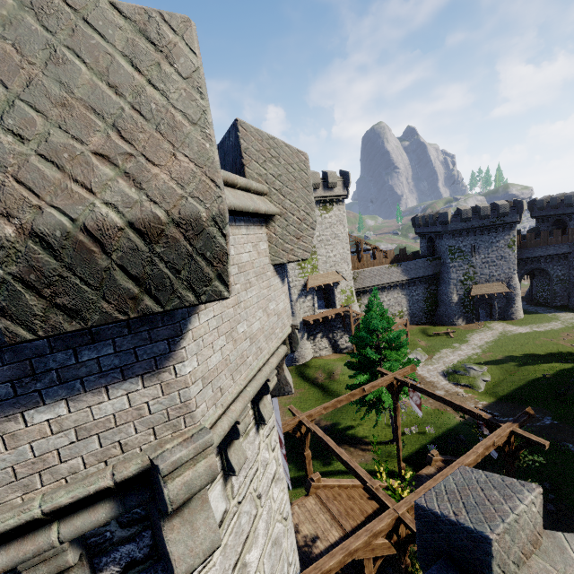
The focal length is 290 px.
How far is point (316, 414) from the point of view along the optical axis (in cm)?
1391

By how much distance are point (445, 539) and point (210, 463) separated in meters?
4.24

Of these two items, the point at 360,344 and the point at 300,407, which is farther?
the point at 300,407

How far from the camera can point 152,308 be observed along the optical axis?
196 cm

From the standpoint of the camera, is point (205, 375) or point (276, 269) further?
point (276, 269)

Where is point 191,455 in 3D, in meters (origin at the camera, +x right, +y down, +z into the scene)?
(-0.79, 1.40, 2.39)

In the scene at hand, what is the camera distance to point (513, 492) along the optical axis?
430cm

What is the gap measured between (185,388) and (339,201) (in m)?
37.0

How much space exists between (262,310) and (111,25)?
328 centimetres

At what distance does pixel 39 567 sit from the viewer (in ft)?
7.32

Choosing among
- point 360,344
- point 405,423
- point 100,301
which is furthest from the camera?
point 405,423

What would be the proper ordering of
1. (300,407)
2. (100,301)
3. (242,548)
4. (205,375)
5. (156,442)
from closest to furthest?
(100,301)
(156,442)
(205,375)
(242,548)
(300,407)

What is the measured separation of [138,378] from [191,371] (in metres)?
0.44

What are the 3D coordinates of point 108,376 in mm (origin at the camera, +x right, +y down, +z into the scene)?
(-1421, 709, 2279)

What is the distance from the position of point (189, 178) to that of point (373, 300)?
19.0m

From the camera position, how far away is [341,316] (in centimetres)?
3831

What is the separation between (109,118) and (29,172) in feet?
1.63

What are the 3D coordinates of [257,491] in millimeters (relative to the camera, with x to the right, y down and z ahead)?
(-478, 3344, 4703)

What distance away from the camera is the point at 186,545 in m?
2.72

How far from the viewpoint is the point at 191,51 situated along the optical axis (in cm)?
174

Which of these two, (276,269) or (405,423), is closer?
(276,269)

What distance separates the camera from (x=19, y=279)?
1.54 meters

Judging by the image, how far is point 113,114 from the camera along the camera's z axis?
159cm
